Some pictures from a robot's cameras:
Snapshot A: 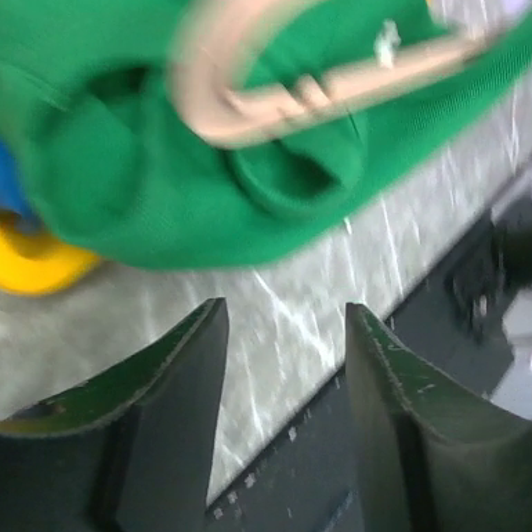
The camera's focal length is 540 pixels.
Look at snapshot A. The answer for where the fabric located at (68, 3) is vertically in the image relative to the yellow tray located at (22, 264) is up.
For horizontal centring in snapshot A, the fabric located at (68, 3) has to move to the right.
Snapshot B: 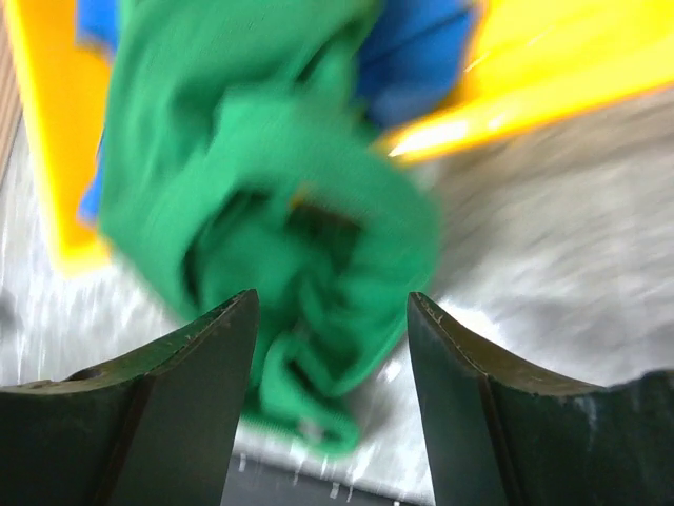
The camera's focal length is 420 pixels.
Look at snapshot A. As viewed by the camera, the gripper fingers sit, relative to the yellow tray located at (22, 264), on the right.
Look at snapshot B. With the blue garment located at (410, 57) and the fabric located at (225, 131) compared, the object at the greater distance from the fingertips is the blue garment.
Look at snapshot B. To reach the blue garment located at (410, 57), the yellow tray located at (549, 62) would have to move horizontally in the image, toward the left.
